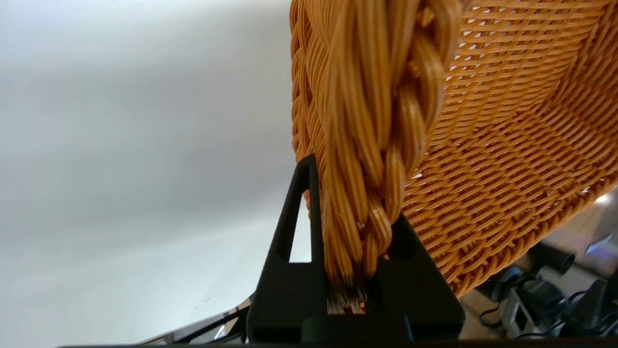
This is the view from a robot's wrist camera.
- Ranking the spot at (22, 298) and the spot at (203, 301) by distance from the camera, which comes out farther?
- The spot at (203, 301)
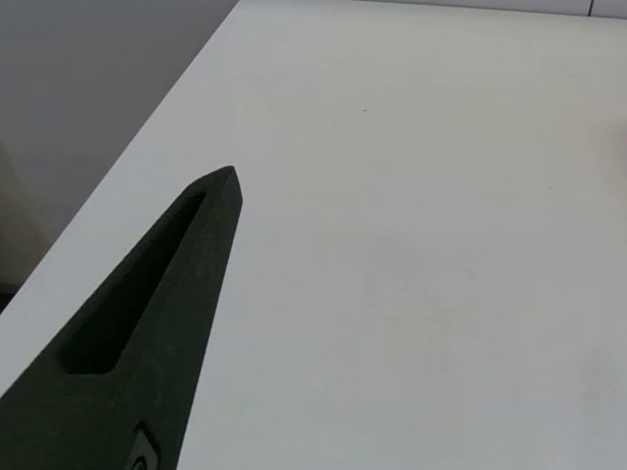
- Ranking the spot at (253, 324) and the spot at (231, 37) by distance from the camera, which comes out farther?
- The spot at (231, 37)
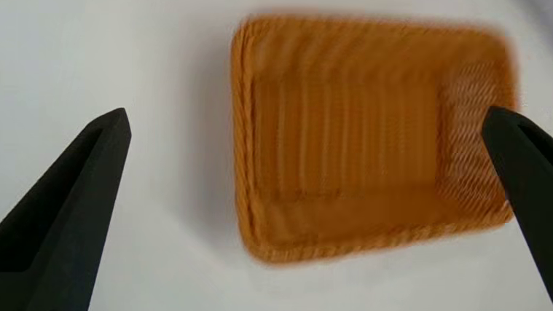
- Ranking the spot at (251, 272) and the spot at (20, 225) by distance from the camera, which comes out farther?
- The spot at (251, 272)
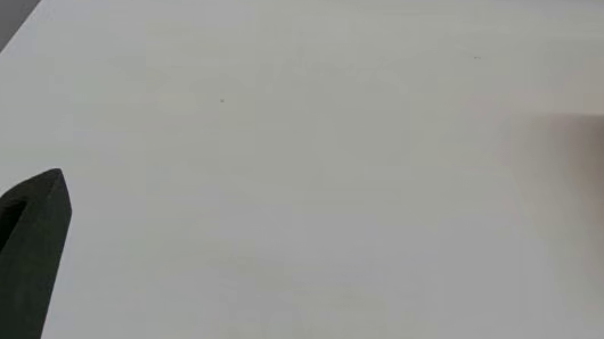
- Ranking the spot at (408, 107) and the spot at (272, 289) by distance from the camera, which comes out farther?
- The spot at (408, 107)
